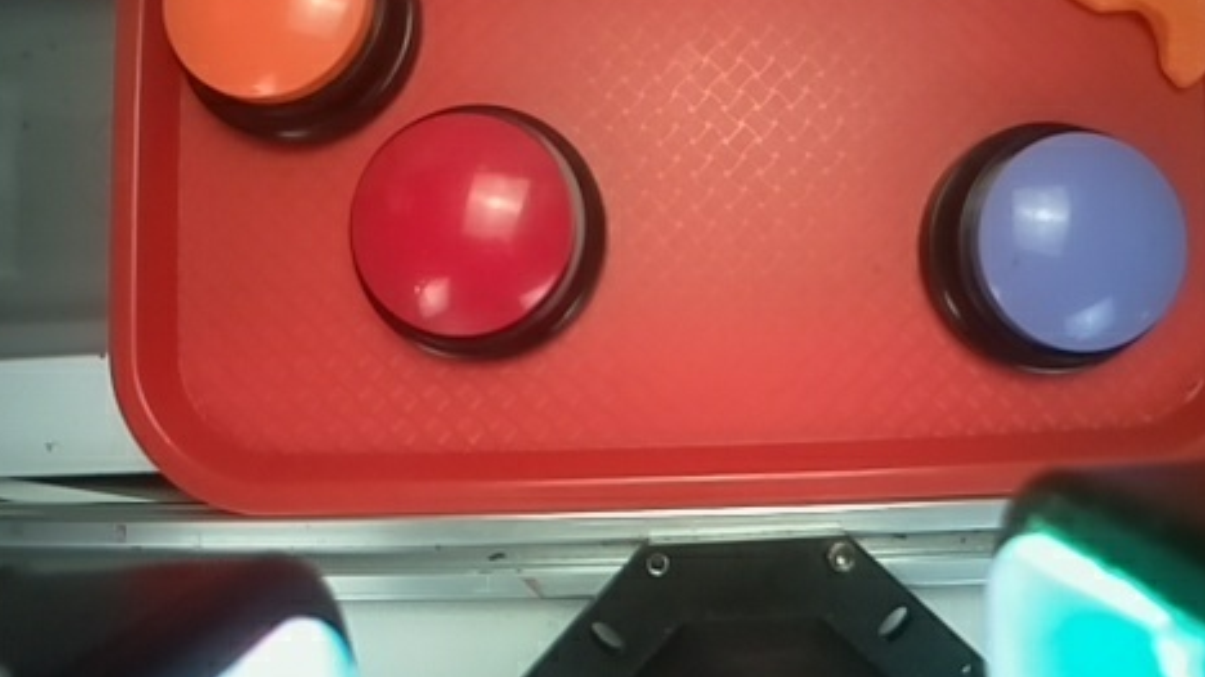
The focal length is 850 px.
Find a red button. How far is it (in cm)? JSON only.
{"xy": [472, 222], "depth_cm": 25.7}
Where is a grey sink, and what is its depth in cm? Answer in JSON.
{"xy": [3, 186], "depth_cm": 30.0}
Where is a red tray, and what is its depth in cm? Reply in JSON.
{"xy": [750, 57], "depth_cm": 30.2}
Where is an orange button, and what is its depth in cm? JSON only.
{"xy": [276, 1], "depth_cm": 26.6}
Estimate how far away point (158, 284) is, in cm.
28.5
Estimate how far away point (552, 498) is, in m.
0.280
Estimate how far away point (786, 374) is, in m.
0.296
